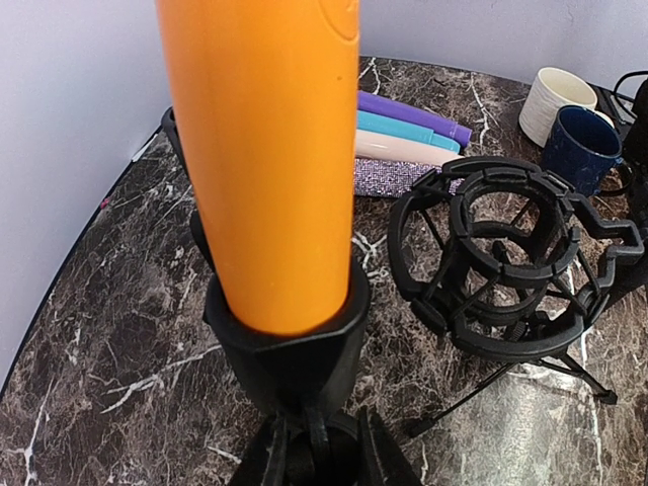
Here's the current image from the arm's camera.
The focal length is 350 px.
- Looking at this photo, what's the depth of point 232,323? Give it in centimeters. Reply in plain English.
- 8.0cm.
- Let me know the depth of point 440,412. Give it in centimeters. Reply in plain English.
- About 25.0cm from the camera.
- Given point 167,218 and point 158,394, return the one closer to the camera. Reply in plain English.
- Closer: point 158,394
